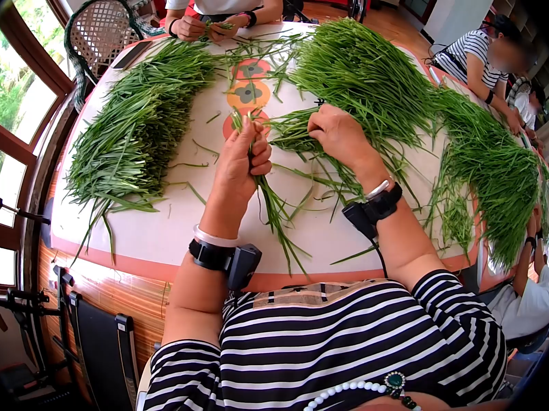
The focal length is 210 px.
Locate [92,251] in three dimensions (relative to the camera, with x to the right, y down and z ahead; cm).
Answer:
(-39.4, 10.8, 32.2)

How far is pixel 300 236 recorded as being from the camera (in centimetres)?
35.2

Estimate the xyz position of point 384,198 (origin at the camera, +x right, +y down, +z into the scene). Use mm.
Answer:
(168, -10, 291)

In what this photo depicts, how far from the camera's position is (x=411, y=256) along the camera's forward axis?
0.882 feet

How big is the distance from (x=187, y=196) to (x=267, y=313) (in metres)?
0.250

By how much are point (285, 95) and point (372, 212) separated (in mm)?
305

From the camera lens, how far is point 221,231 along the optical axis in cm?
28.0

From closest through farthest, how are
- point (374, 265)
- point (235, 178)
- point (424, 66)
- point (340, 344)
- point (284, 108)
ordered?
point (340, 344) < point (235, 178) < point (374, 265) < point (284, 108) < point (424, 66)

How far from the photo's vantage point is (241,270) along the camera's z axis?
27.8cm

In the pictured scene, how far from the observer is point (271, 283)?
333mm

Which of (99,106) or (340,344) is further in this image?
(99,106)

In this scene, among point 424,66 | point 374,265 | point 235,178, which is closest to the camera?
point 235,178

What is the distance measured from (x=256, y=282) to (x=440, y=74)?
0.935 metres

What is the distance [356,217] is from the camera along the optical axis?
33.1 centimetres

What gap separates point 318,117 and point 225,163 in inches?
6.98

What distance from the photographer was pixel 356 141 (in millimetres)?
295

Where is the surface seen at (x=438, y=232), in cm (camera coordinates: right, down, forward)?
(36.9, 6.6, 36.4)

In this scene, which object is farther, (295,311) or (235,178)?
(235,178)

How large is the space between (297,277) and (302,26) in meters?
0.740

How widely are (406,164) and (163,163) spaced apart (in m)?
0.504

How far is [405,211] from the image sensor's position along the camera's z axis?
0.280 m

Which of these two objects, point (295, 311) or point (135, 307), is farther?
point (135, 307)

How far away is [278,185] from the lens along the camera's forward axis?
37.1cm
